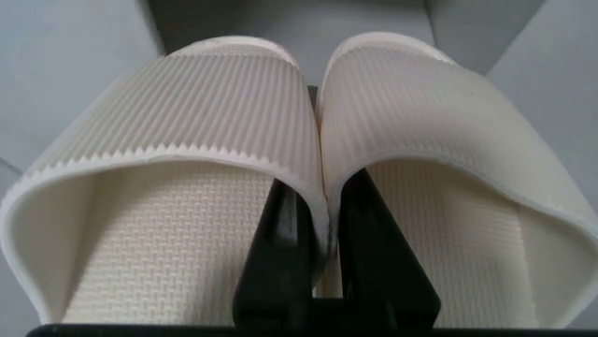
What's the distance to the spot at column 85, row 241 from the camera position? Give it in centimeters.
Around 11.2 cm
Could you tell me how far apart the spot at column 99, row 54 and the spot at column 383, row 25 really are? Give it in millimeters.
Around 284 mm
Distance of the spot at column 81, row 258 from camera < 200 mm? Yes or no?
Yes
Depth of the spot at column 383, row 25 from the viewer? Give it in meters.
Around 0.345 m
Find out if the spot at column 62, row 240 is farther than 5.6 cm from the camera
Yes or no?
Yes
